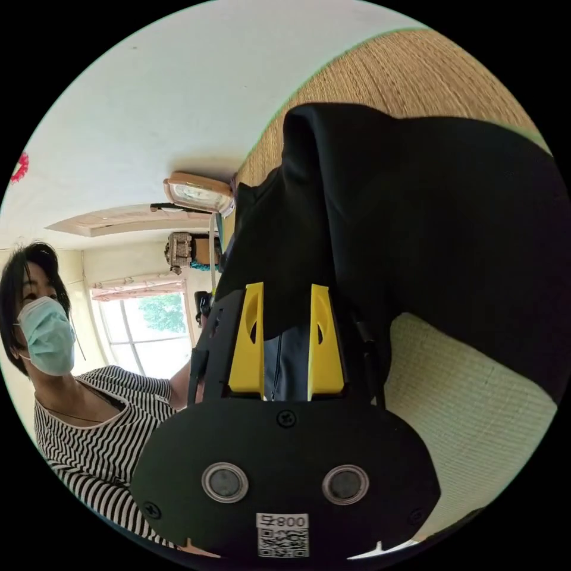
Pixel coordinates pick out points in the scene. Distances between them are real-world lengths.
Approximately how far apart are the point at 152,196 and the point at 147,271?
7.895 feet

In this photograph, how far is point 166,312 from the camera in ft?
9.250

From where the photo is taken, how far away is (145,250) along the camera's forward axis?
2.292 meters

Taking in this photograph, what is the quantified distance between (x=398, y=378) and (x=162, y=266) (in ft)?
11.183

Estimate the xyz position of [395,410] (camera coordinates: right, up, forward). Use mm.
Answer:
(135, -151, 151)

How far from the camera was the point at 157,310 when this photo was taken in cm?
272.1

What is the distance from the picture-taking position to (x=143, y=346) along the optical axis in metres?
2.724

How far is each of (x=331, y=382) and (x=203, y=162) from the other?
2.653ft

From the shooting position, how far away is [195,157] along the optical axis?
465mm

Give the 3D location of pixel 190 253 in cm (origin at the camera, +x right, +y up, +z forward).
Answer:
(-142.5, 53.9, 215.3)

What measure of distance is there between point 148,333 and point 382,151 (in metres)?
4.168

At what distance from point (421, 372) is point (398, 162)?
7.91 inches

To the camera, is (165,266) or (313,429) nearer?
(313,429)

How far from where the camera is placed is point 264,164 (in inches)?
15.67

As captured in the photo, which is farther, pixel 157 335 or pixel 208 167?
pixel 157 335

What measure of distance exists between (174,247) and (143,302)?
5.303ft

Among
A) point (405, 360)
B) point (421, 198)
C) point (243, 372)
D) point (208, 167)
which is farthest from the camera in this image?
point (208, 167)

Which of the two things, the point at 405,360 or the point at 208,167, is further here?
the point at 208,167

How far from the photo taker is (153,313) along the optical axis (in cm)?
269.6

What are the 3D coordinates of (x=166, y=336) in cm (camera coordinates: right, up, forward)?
(-260.8, -99.9, 293.9)

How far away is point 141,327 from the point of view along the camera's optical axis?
103.45 inches

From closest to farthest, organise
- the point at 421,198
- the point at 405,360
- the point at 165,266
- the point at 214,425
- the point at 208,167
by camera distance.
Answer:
1. the point at 214,425
2. the point at 421,198
3. the point at 405,360
4. the point at 208,167
5. the point at 165,266

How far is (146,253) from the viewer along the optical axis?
90.91 inches
